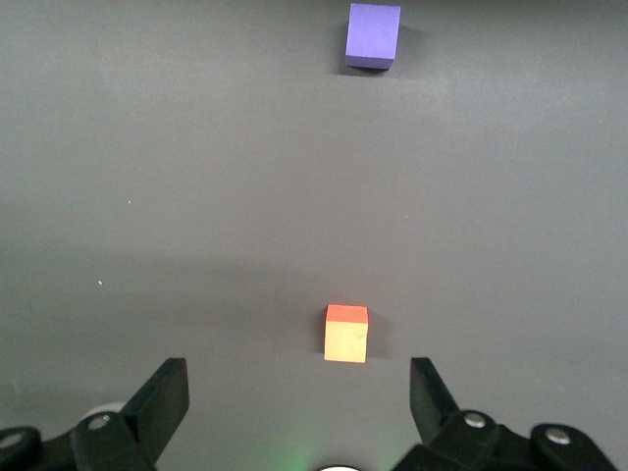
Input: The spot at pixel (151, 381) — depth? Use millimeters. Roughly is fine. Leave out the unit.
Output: 130
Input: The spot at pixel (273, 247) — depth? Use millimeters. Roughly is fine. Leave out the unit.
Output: 594
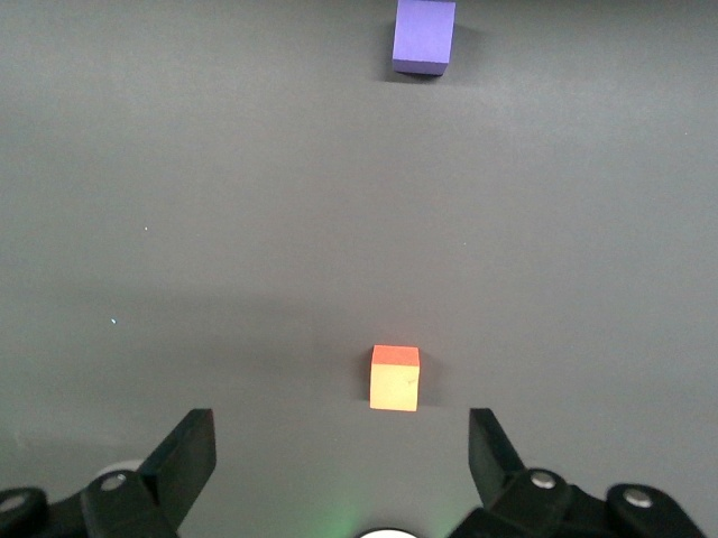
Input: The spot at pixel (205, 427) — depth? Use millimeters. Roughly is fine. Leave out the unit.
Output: 144
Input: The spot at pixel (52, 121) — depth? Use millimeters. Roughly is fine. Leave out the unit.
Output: 574
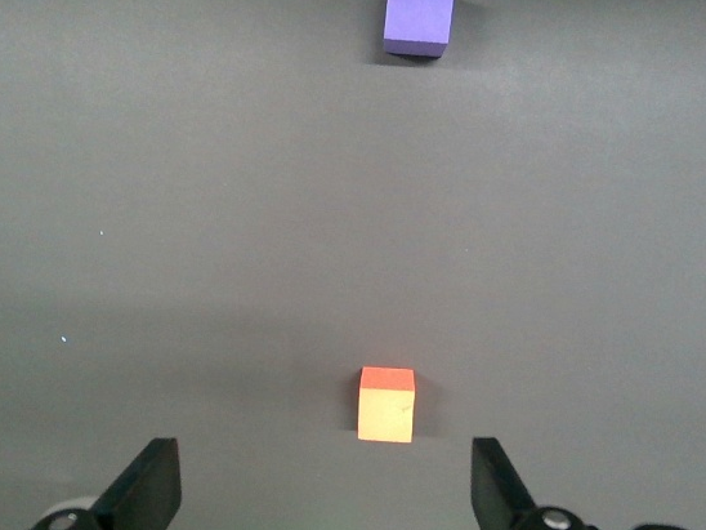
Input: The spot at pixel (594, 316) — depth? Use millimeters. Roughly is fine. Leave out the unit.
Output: 571
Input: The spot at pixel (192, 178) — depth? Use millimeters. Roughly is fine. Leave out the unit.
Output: 575
